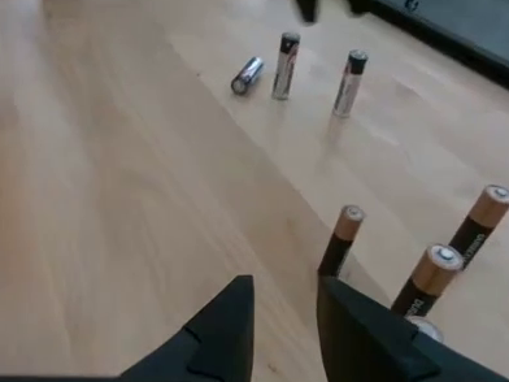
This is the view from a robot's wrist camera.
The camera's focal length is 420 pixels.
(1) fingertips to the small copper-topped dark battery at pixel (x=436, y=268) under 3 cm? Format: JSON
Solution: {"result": false}
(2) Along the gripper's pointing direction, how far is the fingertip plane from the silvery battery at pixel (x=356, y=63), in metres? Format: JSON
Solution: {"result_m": 0.221}
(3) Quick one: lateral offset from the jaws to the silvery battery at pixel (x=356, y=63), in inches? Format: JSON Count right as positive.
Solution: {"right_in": 2.5}
